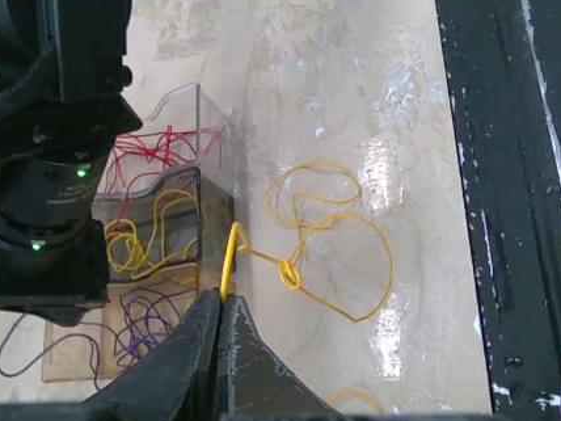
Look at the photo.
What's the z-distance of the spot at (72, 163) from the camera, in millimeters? 226mm
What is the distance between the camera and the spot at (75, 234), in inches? 10.9in
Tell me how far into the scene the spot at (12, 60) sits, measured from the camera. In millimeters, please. 210mm
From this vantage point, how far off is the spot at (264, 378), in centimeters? 8.6cm
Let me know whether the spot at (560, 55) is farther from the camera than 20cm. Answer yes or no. yes
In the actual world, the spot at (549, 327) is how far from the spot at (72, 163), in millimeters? 300mm
